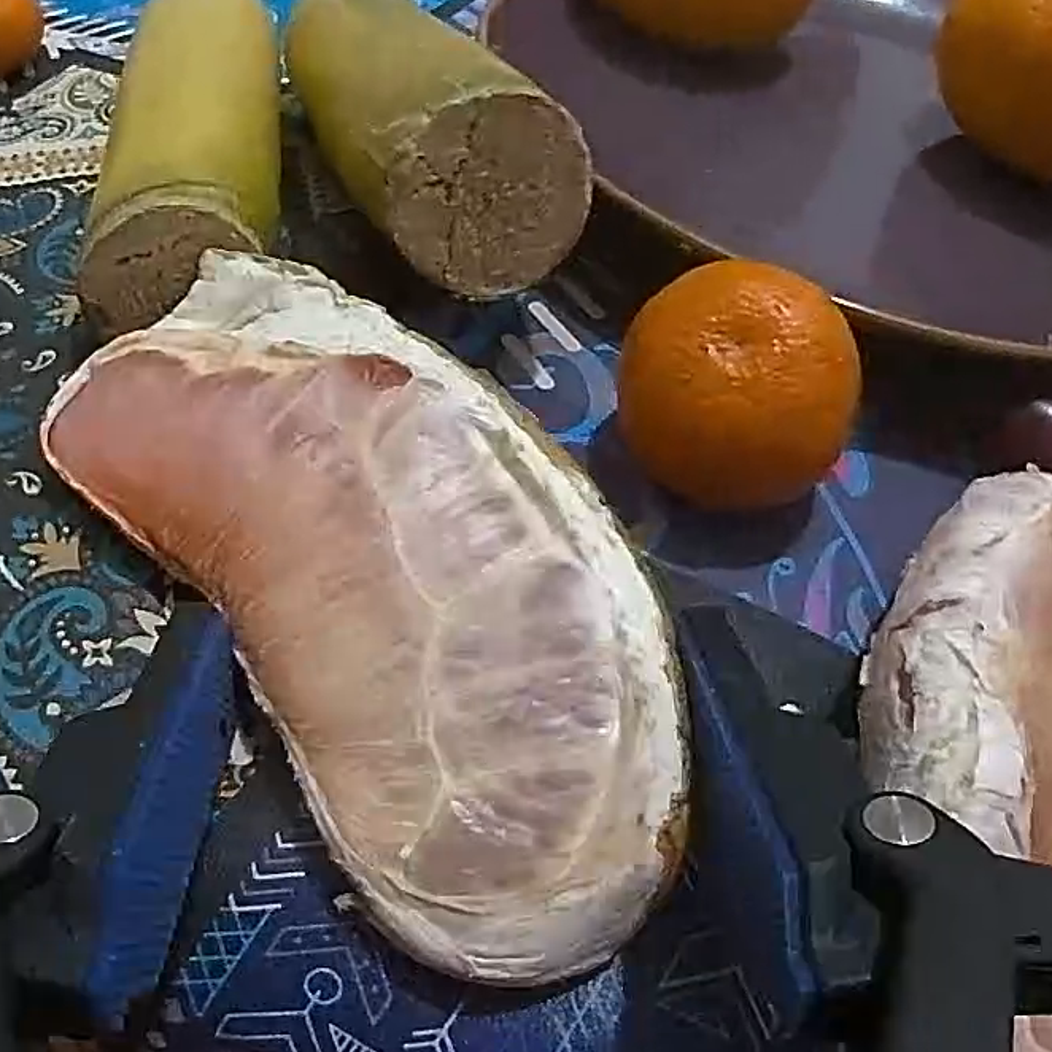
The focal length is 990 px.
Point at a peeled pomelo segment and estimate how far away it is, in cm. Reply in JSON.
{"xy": [455, 641], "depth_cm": 10.8}
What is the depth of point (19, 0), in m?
0.24
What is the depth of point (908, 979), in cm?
5.6
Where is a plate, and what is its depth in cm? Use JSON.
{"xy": [817, 153], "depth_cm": 21.6}
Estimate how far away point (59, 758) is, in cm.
8.5
